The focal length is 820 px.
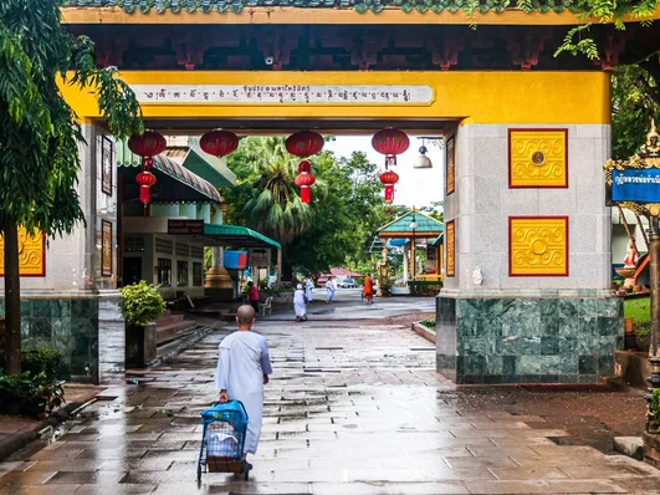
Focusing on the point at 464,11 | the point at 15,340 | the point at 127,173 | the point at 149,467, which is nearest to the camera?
the point at 149,467

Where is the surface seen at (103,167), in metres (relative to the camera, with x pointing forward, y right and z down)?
(14.49, -3.98, -1.41)

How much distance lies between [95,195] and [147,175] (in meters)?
2.18

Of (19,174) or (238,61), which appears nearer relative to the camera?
(19,174)

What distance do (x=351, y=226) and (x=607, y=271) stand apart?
36.9 m

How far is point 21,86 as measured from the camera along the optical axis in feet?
24.3

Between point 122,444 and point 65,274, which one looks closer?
point 122,444

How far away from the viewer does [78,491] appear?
697 cm

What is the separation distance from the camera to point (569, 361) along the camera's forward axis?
1345cm

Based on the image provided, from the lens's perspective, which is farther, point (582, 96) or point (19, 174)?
point (582, 96)

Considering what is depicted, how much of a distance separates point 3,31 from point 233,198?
130 feet

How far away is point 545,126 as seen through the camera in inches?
538

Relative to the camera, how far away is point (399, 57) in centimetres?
1378

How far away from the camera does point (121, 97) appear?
9.81 m

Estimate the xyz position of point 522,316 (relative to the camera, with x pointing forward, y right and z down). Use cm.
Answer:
(1349, 316, 113)

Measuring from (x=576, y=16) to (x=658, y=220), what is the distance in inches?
190

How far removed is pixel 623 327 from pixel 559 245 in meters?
1.68

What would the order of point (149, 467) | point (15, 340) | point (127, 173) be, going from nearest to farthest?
point (149, 467), point (15, 340), point (127, 173)

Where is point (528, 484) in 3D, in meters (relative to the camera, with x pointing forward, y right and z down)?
(7.16, 1.73, 2.06)

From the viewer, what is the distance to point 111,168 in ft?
48.9

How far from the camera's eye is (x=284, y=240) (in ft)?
152

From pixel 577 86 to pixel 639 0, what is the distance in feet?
5.57

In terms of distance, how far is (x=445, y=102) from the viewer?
13.6 metres
